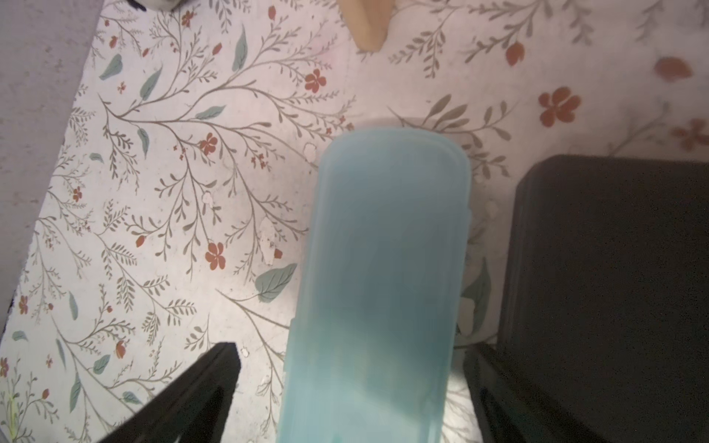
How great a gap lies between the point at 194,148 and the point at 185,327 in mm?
121

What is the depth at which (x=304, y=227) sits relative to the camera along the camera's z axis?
0.489 feet

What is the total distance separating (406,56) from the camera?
13.6 centimetres

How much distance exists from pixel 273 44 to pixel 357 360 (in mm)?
191

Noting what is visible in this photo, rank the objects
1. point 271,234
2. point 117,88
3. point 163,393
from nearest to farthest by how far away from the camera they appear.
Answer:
point 163,393, point 271,234, point 117,88

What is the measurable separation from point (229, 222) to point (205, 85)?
0.335 ft

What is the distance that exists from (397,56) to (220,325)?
7.47 inches

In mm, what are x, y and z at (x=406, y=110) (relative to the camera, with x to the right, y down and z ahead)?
(30, -54, 134)

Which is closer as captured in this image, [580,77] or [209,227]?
[580,77]

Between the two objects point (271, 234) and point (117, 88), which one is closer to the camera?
point (271, 234)

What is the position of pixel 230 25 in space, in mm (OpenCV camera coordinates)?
(-90, -133, 184)

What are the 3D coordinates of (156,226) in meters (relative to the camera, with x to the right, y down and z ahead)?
(-0.151, 0.007, 0.193)

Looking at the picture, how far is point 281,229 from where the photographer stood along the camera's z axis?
15.4cm

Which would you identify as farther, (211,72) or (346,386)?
(211,72)

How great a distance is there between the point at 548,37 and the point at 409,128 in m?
0.071

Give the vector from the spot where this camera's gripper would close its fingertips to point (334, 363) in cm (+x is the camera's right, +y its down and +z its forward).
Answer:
(-1.0, 2.1, 3.5)

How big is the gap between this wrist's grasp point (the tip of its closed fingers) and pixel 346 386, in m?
0.044

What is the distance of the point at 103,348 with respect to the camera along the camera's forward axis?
0.202m

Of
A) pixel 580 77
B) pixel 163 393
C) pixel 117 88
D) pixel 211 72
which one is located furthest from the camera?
pixel 117 88

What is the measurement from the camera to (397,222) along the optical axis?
12.5 centimetres

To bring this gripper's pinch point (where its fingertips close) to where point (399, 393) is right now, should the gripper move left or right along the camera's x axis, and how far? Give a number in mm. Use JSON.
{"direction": "right", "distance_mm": 22}

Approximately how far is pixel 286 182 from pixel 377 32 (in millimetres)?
93

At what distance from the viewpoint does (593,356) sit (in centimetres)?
8.4

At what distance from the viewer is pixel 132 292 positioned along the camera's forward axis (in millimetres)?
196

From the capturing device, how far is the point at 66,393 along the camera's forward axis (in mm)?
213

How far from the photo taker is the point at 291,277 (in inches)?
5.88

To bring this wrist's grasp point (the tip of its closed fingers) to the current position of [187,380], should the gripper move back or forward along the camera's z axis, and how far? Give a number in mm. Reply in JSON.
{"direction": "back", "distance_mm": 21}
